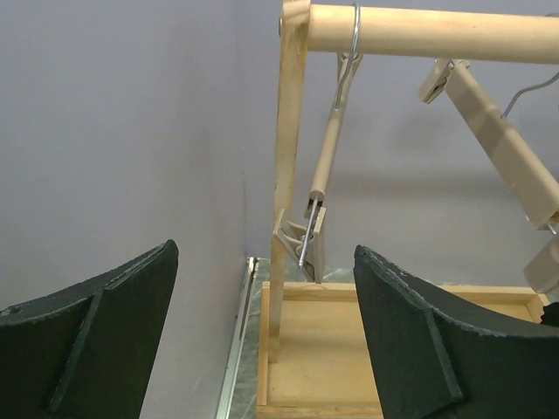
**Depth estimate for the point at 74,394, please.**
Depth: 7.6 centimeters.

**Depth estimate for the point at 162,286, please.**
Depth: 13.1 centimeters.

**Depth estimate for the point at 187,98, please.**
Depth: 31.3 centimeters.

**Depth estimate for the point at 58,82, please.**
Depth: 16.0 centimeters.

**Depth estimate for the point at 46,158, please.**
Depth: 15.8 centimeters.

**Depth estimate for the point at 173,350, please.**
Depth: 34.3 centimeters.

